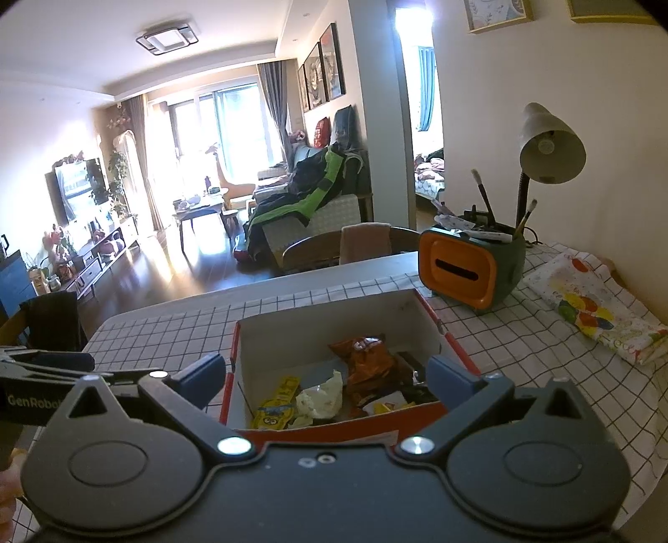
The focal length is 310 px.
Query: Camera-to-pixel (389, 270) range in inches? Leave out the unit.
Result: 29.9
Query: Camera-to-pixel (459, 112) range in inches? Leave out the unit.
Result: 39.6
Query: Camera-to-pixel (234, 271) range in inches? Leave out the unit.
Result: 113.0
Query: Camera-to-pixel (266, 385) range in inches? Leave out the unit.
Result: 18.2
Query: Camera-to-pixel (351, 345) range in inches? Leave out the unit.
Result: 16.5
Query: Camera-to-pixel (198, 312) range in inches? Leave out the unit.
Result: 27.4
